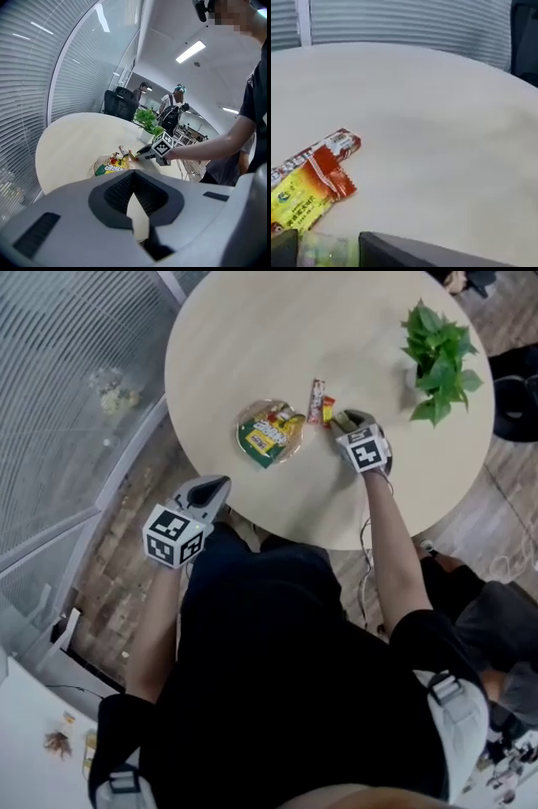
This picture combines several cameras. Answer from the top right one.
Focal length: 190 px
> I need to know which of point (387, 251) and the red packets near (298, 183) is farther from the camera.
The red packets near (298, 183)
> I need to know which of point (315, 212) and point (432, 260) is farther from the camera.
Point (315, 212)
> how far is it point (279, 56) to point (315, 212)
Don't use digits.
Forty-four centimetres
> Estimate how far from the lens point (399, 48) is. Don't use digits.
Fifty-four centimetres
